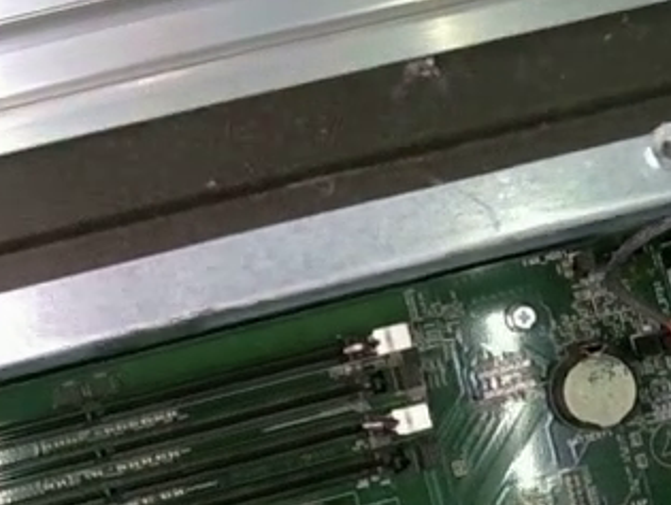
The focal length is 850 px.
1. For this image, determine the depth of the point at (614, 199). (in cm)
8.4 cm
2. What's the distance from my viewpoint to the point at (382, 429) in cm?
21.7 cm
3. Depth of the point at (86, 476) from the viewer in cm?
21.0 cm
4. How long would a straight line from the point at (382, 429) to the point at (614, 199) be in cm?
14.3 cm
